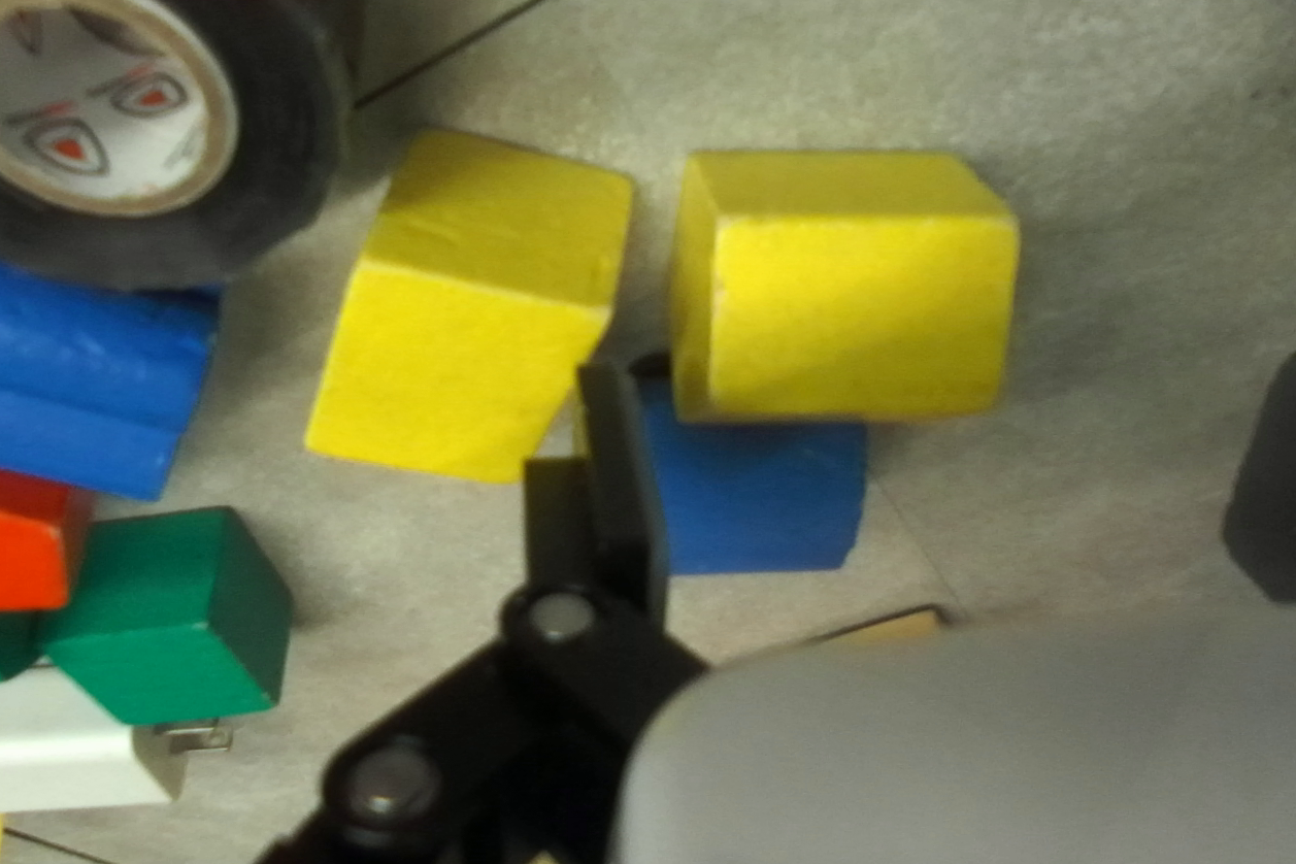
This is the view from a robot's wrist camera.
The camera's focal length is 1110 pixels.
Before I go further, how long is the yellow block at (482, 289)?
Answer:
about 4.9 centimetres
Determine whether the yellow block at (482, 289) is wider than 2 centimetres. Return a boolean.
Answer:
true
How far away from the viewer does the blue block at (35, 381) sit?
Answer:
about 14.4 centimetres
